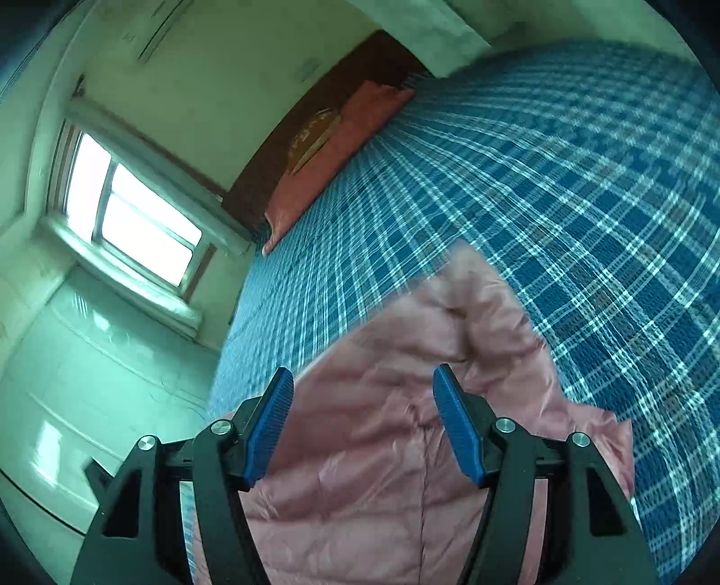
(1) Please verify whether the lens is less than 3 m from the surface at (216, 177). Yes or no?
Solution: yes
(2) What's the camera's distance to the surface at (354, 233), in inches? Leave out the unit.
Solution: 20.0
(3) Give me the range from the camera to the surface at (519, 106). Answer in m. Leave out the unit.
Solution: 0.312
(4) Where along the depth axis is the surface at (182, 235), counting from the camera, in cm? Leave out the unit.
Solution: 179.3
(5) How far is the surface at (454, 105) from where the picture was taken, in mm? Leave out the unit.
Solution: 510
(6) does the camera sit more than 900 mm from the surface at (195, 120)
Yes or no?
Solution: yes
